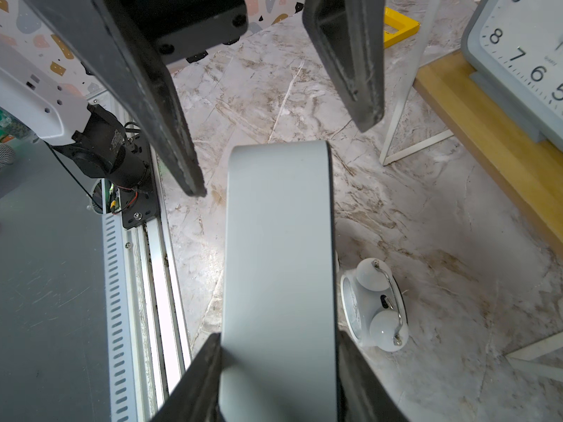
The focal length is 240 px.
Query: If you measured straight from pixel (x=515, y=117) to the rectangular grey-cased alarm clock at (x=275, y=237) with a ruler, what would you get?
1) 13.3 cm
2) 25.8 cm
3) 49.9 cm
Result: 2)
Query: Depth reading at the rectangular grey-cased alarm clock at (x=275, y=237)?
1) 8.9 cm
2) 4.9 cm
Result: 1)
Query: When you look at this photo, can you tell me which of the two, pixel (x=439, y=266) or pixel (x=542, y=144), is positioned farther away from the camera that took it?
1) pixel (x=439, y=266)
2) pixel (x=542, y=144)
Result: 1)
